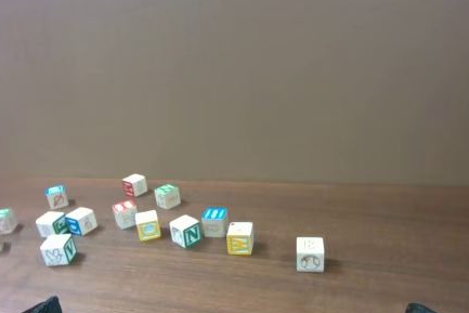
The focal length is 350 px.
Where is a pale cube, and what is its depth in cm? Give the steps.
Position in the image: (311, 245)
Edges: (310, 237), (310, 271)
Apparent size = 271 − 237 = 34 px
Physical size ≈ 3.8 cm
Distance = focal length × physical size / apparent size = 350 × 3.8 / 34 = 39.1 cm
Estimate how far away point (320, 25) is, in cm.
52.3
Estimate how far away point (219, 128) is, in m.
0.632
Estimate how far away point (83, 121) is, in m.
0.697
